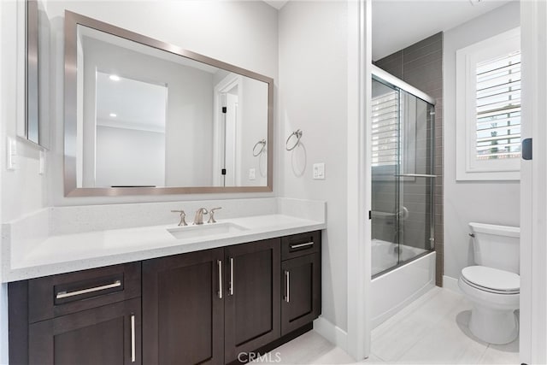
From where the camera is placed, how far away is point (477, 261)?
2.14 metres

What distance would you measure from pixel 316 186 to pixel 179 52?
54.4 inches

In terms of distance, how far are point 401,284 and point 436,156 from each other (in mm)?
1402

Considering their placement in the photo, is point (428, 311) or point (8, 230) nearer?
point (8, 230)

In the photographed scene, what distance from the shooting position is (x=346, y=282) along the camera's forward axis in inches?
62.8

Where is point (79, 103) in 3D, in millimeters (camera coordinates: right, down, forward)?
(-1107, -448, 1366)

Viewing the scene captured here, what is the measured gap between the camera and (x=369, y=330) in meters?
1.55

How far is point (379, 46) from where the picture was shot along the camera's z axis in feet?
9.14

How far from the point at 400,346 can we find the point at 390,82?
2.15m

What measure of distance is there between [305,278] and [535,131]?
139cm

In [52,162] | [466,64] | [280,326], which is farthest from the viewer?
[466,64]

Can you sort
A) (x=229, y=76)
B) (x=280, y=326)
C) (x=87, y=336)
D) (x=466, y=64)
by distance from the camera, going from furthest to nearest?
(x=466, y=64) → (x=229, y=76) → (x=280, y=326) → (x=87, y=336)

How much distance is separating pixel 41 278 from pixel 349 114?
1.71m

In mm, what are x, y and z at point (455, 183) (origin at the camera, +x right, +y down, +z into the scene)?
(1825, 9, 2400)

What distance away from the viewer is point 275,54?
87.0 inches

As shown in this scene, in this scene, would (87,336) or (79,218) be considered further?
(79,218)

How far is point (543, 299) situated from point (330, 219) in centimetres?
103

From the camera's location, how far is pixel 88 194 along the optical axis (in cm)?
138

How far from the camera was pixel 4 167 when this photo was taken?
0.83 meters

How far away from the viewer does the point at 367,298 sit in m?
1.54

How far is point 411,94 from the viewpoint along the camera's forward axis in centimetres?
244

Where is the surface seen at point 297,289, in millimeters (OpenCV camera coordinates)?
(167, 731, 1643)

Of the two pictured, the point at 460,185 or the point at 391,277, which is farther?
the point at 460,185
